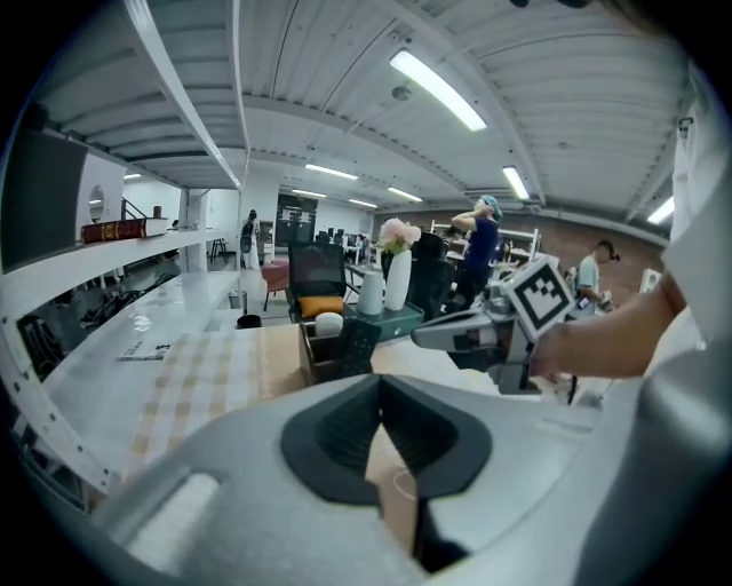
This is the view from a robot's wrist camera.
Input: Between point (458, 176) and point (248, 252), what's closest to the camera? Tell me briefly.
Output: It looks like point (458, 176) is nearer.
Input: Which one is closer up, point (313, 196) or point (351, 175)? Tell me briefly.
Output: It looks like point (351, 175) is nearer.
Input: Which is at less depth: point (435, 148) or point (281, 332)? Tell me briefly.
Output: I'd say point (281, 332).
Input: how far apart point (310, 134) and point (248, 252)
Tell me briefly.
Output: It comes to 3.09 meters.
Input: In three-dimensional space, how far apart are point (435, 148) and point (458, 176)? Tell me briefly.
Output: My estimate is 1.21 meters.
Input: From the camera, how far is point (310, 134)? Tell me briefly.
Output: The camera is 2.36 meters from point (310, 134).
